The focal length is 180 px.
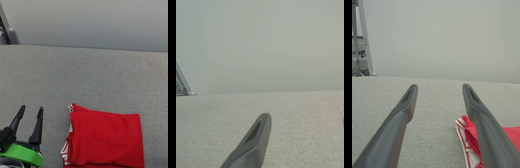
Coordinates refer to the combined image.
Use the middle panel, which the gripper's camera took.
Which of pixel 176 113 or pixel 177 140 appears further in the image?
pixel 176 113

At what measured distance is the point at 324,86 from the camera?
653 millimetres

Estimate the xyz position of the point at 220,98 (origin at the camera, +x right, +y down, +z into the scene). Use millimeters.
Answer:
(-107, 42, 536)

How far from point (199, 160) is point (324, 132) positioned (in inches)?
8.22

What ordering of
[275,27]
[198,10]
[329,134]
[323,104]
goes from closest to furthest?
[329,134], [323,104], [275,27], [198,10]

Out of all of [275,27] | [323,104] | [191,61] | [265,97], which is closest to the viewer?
[323,104]

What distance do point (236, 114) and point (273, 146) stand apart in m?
0.15

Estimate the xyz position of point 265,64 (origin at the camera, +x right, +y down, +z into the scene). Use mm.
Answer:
(24, -74, 728)

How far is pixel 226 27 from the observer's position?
2.390 feet

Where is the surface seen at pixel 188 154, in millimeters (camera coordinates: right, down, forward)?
(-121, 121, 333)

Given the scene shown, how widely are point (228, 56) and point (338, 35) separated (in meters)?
0.44

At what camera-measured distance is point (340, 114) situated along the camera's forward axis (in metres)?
0.33

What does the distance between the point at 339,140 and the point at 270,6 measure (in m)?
0.49

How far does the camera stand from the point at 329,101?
0.39 meters

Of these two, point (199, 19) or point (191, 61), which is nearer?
point (199, 19)

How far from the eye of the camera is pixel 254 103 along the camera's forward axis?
456 millimetres

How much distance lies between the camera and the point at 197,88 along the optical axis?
0.97 m

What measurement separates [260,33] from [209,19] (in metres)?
0.20

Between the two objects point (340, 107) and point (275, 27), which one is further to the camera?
point (275, 27)

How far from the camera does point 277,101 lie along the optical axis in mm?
438

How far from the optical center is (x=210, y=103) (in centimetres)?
51.6

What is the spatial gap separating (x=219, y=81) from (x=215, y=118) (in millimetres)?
473

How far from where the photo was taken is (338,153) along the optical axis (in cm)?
24.1
